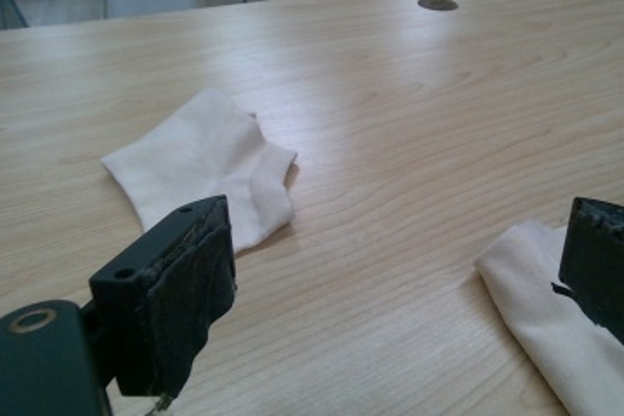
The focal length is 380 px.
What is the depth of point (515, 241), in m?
0.162
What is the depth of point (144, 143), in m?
0.215
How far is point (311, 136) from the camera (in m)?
0.250
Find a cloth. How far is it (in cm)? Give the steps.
Location: (203, 156)
Edge pixels: (142, 226), (267, 142)
Size in pixels = sqrt((267 - 142)**2 + (226 - 142)**2) = 151 px
True size ~ 8.3 cm
Distance = focal length * true size / size in pixels = 380 * 8.3 / 151 = 20.9 cm
